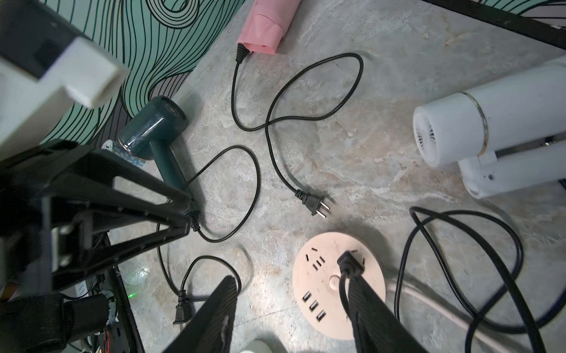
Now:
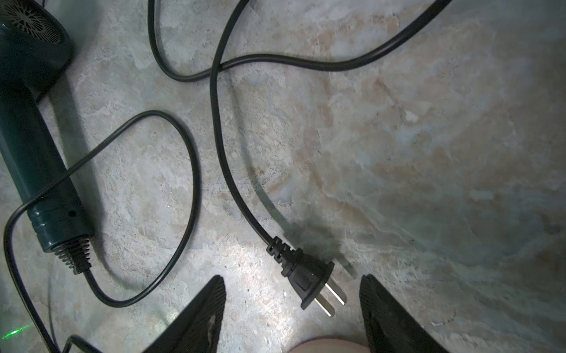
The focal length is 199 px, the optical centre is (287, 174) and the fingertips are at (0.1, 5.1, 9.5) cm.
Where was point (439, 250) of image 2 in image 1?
[366, 184]
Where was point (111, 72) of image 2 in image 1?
[209, 130]
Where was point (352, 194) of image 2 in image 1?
[330, 168]
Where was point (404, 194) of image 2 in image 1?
[350, 164]
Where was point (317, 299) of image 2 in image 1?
[319, 211]
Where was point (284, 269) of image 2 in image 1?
[302, 200]
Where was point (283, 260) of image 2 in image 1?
[301, 196]
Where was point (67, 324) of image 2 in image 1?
[180, 268]
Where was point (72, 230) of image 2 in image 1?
[192, 207]
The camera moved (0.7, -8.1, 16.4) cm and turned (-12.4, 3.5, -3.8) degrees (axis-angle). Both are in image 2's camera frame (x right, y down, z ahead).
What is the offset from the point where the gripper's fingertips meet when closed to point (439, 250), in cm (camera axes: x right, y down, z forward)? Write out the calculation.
Match in image 1: (366, 184)
Lens distortion: small
Corrected for the turn = (366, 184) rotated by (12.4, -3.5, 3.8) degrees = (354, 146)
Shift in y = 146 − 250 = -104 px
Pixels from centre = 146 − 174 = -28 px
Depth = (focal length × move down − pixels from centre × move ahead) / shift = (199 × (-8.1) − (-28) × 16.4) / (-104) = (-1611.9 − (-459.2)) / (-104) = -1152.7 / (-104) = 11.1 cm
Right of the camera ≈ 8.5 cm
Down from the camera ≈ 4.0 cm
Offset = (right, down, depth) − fingertips = (8.5, 4.0, 11.1) − (0.1, 5.1, 9.5) = (8.4, -1.1, 1.6) cm
If I closed now, would that point be between the fingertips? no
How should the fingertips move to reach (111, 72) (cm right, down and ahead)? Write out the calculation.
Match in image 1: (209, 130)
Lens distortion: small
Corrected for the turn = (209, 130) rotated by (12.4, -3.5, 3.8) degrees = (193, 74)
Shift in x = 193 − 111 = 82 px
Pixels from centre = 193 − 287 = -94 px
Depth = (focal length × move right − pixels from centre × move ahead) / shift = (199 × 0.7 − (-94) × 16.4) / 82 = (139.3 − (-1541.6)) / 82 = 1680.9 / 82 = 20.5 cm
Right of the camera ≈ -18.2 cm
Down from the camera ≈ -9.8 cm
Offset = (right, down, depth) − fingertips = (-18.2, -9.8, 20.5) − (0.1, 5.1, 9.5) = (-18.3, -14.9, 11.0) cm
If I closed now, would that point be between the fingertips? no
